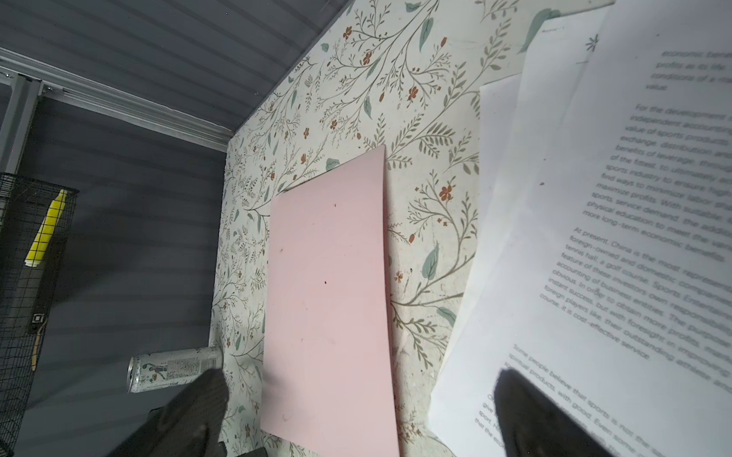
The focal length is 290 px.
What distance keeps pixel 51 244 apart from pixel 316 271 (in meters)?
0.425

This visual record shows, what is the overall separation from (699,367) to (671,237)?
58 mm

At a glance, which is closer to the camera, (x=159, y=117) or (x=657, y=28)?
(x=657, y=28)

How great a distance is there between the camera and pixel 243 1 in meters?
0.450

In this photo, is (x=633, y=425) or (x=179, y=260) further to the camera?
(x=179, y=260)

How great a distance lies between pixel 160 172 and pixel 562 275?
0.815 m

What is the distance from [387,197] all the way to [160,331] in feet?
2.089

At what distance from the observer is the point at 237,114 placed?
734mm

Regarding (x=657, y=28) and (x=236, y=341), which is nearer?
(x=657, y=28)

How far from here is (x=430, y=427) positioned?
22.6cm

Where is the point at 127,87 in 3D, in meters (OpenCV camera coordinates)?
(-0.527, -0.294, 0.624)

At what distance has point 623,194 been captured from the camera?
16.7 centimetres

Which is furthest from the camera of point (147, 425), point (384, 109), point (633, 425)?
point (384, 109)

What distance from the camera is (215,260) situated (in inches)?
29.31

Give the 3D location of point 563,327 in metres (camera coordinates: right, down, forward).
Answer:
(0.121, 0.056, 0.181)

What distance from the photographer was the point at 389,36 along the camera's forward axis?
0.338 meters

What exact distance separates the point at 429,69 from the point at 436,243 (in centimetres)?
16.5

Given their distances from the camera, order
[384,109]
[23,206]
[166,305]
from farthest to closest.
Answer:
[166,305]
[23,206]
[384,109]

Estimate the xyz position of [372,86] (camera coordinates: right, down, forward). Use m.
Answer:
(0.008, -0.163, 0.349)

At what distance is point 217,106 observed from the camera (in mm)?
696

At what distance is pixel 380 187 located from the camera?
0.311 metres

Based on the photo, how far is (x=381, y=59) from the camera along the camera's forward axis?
0.345 metres

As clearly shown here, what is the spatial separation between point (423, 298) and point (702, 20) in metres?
0.231
